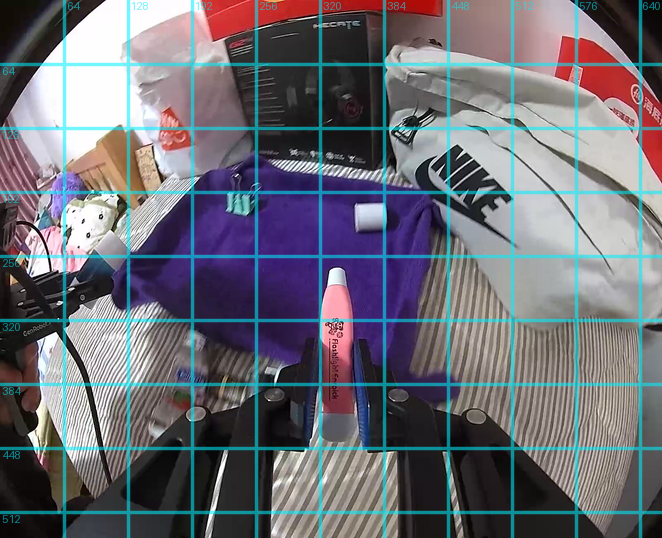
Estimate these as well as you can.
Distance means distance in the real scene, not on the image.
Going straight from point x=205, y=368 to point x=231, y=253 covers 138 millimetres.
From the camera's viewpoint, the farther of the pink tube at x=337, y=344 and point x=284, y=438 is the pink tube at x=337, y=344.
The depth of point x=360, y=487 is 147 millimetres.
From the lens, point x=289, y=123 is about 323 millimetres away.
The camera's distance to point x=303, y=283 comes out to 247 millimetres.
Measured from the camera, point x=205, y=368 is 197 millimetres away.
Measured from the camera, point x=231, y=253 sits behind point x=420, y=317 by 58 millimetres.
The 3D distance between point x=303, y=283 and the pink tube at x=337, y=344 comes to 138 millimetres.
